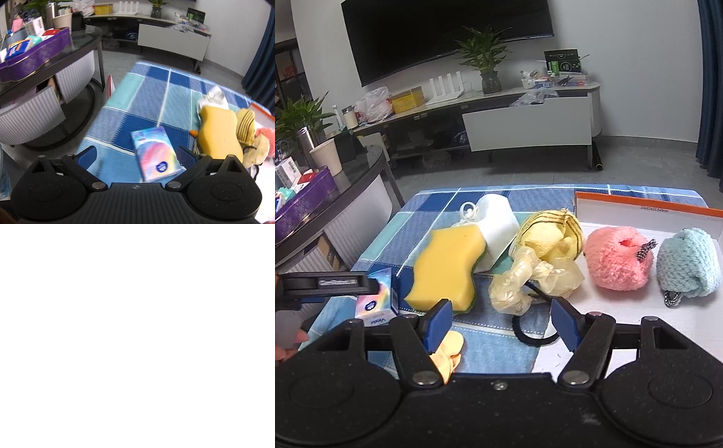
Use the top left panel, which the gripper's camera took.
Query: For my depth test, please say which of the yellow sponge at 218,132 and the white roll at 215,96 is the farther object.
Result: the white roll
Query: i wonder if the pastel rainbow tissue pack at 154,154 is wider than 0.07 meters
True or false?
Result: false
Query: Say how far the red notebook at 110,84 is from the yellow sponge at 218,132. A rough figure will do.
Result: 0.55 meters
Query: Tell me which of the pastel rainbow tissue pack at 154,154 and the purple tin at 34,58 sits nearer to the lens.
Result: the pastel rainbow tissue pack
